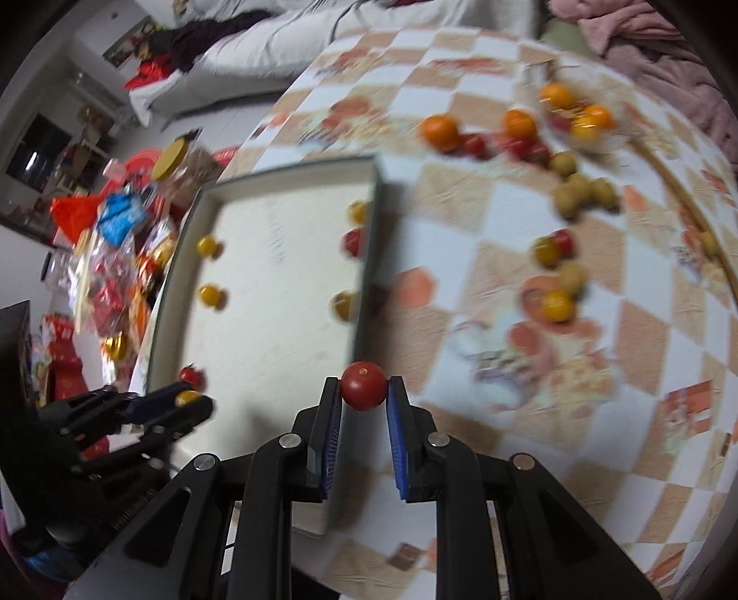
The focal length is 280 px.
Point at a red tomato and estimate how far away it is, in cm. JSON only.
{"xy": [362, 382], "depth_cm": 10.4}
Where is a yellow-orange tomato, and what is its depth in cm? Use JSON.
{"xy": [519, 123], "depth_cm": 18.2}
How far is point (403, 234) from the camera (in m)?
0.22
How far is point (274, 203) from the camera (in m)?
0.26
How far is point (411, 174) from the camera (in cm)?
22.8
